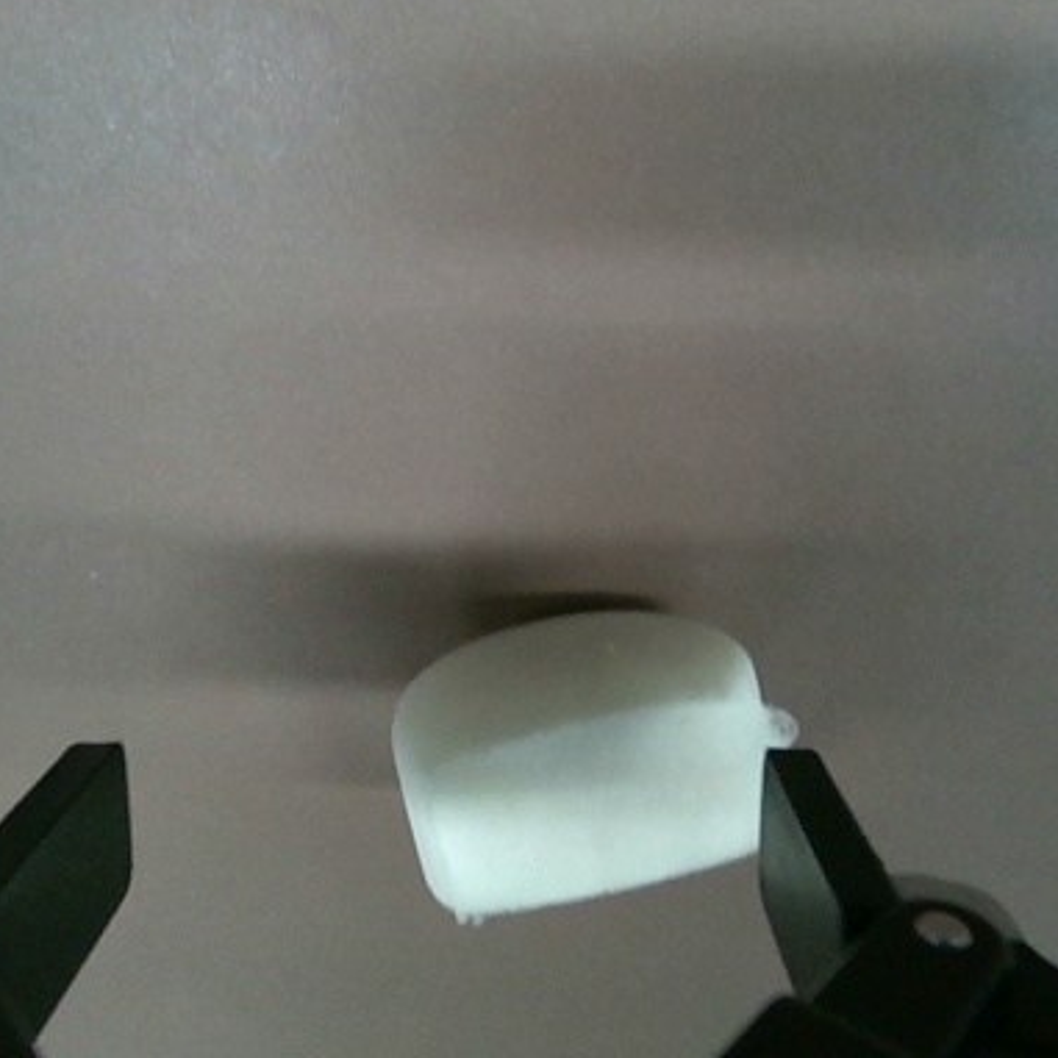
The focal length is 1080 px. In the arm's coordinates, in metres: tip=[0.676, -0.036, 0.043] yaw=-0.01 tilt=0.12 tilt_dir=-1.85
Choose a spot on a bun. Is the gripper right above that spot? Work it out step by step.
Bun: at (581, 759)
Where the gripper would land: (445, 797)
Offset right in the image ≈ 0.021 m
Offset up in the image ≈ 0.005 m
Image right, in the arm's axes = (cos(yaw), sin(yaw)) = (cos(-0.01), sin(-0.01)) = (1.000, -0.010)
Image up, in the arm's axes = (-sin(yaw), cos(yaw)) = (0.010, 1.000)
Move = offset right * image right + offset up * image up = 0.021 * (1.000, -0.010) + 0.005 * (0.010, 1.000) = (0.021, 0.005) m
New position = tip + move = (0.676, -0.036) + (0.021, 0.005) = (0.697, -0.031) m
Length of the move = sqrt(0.021^2 + 0.005^2) = 0.022 m
Lined up (within 0.02 m)? 0.022 >= 0.02, so no
